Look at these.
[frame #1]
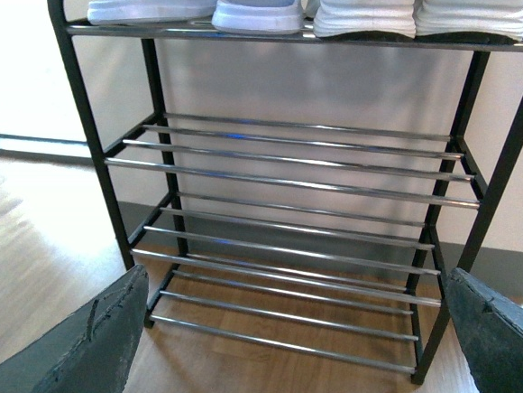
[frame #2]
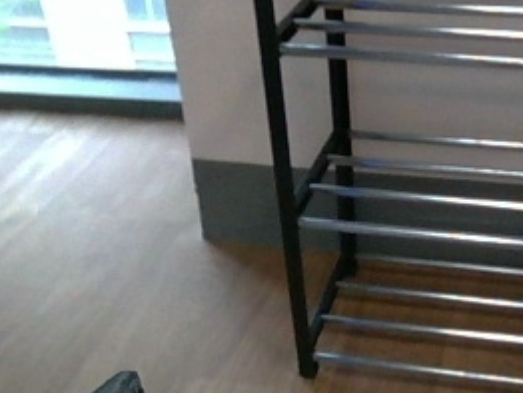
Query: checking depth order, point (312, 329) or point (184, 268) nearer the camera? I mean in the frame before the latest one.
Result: Point (312, 329).
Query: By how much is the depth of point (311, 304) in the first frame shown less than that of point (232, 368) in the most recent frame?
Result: 0.126 metres.
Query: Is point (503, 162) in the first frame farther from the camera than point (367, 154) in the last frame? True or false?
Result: False.
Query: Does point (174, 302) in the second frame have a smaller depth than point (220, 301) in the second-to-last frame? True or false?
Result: False.
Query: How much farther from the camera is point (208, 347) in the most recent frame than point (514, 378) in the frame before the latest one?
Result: 0.831 metres.
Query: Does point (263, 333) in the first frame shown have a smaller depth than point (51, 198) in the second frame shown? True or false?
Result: True.
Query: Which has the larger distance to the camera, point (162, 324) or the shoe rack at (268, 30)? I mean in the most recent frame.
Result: Point (162, 324).
